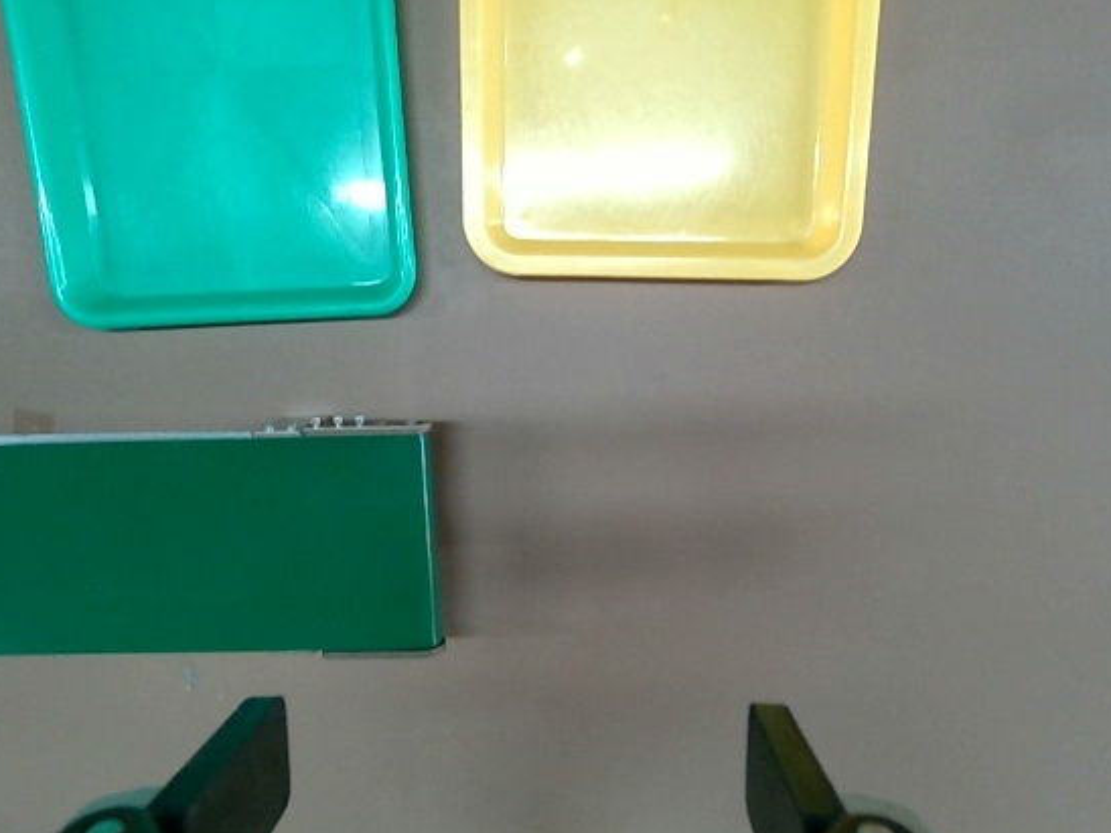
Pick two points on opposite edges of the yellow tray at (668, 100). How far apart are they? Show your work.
Physical size ≈ 26.5 cm
Opposite edges: (463, 113), (868, 113)
Size in the image = 868 - 463 = 405 px
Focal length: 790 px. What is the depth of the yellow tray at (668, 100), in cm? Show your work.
Depth = focal length × physical size / size in the image = 790 × 26.5 / 405 = 51.7 cm
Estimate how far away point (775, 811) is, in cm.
12.7
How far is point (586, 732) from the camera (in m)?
0.61
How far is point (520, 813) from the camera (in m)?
0.63
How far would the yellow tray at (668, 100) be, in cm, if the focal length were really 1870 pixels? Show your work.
Depth = focal length × physical size / size in the image = 1870 × 26.5 / 405 = 122.4 cm
